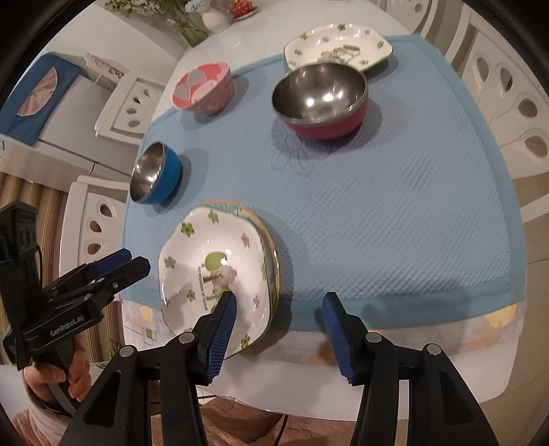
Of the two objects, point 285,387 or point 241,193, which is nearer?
point 285,387

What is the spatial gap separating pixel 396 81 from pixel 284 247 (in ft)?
0.90

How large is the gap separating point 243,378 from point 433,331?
0.23 m

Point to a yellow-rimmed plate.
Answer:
[270, 247]

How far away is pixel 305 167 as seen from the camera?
231 mm

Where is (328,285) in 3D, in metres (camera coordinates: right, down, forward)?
(0.053, 0.048, 0.200)

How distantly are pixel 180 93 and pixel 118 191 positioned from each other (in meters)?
0.34

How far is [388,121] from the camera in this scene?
0.637 ft

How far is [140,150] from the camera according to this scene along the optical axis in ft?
1.46

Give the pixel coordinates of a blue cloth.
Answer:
(37, 100)

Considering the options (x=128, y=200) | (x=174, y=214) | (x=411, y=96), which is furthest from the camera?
(x=128, y=200)

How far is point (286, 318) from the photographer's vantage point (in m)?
0.21

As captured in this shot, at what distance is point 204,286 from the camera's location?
0.852 feet

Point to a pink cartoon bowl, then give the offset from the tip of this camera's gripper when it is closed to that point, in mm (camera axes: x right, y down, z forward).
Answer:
[203, 87], offset (-150, -348, 212)

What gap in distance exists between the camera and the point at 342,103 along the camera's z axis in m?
0.21

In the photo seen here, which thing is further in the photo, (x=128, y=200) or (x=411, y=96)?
(x=128, y=200)

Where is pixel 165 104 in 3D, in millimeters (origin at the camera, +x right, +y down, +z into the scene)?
(-319, -382, 460)

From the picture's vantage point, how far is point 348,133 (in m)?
0.21

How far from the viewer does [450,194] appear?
0.16 metres

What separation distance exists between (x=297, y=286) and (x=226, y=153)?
214 millimetres
